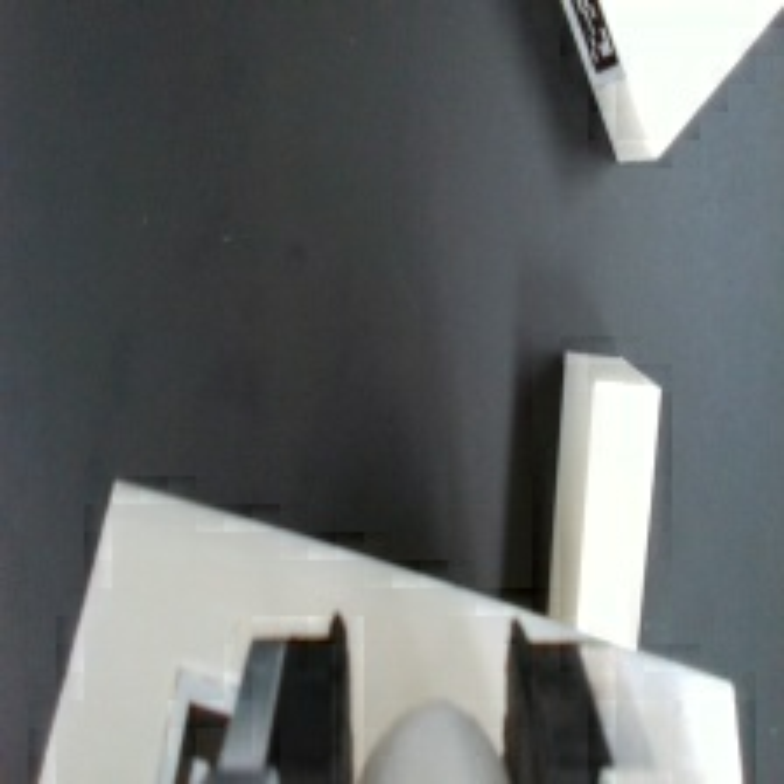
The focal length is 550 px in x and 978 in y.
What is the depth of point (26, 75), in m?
0.188
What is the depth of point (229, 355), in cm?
19.9
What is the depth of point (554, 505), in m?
0.206
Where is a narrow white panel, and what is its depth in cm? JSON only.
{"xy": [614, 491], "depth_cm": 17.4}
